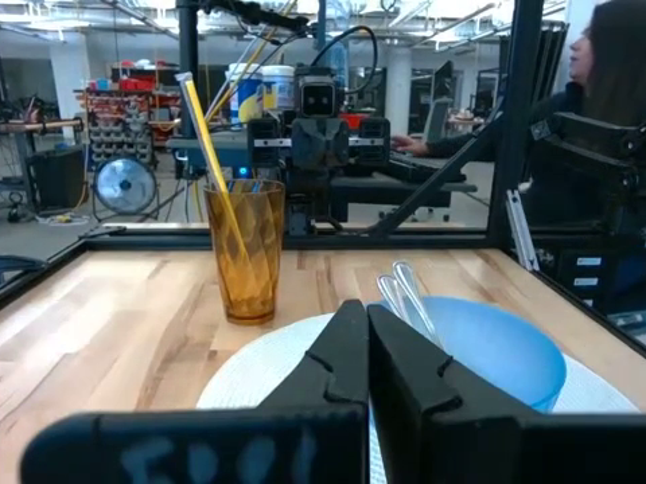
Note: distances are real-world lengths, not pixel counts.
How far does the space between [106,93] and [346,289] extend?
11.427 ft

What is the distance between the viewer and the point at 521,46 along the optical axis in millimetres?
620

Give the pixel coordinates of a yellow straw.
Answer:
(209, 141)

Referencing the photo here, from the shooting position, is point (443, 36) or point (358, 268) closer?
point (358, 268)

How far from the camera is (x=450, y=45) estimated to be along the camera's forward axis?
3.577 meters

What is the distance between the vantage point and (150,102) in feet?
11.186

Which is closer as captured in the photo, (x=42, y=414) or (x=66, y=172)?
(x=42, y=414)

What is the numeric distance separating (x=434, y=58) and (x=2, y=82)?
3.570m

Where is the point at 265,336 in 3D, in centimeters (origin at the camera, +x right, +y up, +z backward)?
(-5.4, -9.0, -41.2)

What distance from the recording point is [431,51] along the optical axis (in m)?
3.607

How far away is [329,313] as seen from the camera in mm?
452

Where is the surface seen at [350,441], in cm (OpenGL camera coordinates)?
(0.2, -1.7, -3.6)

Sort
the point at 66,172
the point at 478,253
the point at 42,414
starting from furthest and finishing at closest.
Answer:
the point at 66,172 → the point at 478,253 → the point at 42,414

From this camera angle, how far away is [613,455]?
0.036 metres

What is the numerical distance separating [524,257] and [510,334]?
0.255 metres

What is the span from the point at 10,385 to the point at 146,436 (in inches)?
16.05

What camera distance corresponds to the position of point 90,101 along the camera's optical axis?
3322 mm

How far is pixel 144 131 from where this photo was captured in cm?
337.2
